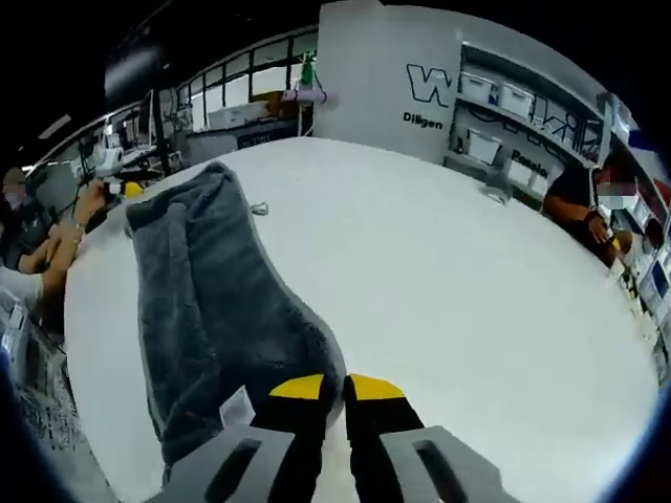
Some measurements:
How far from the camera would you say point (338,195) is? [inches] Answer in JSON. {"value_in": 17.0}
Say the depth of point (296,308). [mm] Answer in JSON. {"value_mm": 196}
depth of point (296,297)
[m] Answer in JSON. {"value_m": 0.225}
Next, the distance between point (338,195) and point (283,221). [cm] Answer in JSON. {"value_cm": 14.5}
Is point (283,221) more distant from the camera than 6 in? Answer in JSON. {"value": true}
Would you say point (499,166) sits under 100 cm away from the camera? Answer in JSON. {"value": false}
